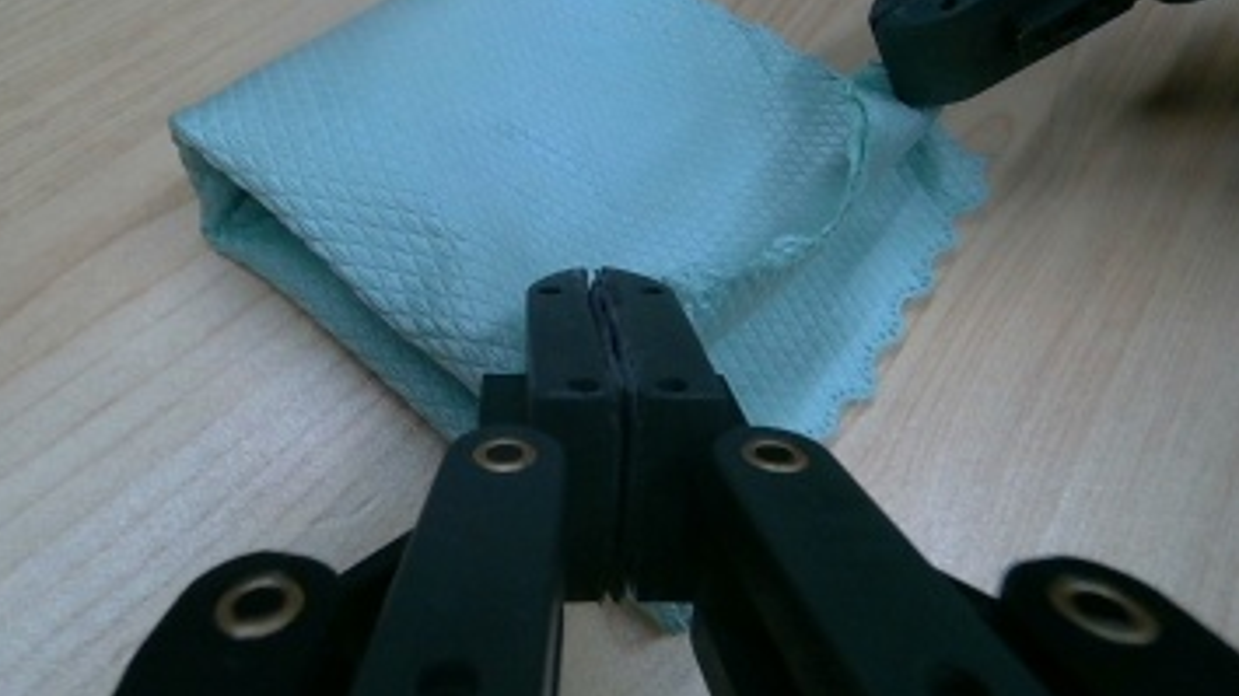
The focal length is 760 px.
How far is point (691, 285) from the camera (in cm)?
12.1
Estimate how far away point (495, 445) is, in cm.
7.4
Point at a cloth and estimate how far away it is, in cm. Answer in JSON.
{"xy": [512, 169], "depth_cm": 13.3}
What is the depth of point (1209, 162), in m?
0.178
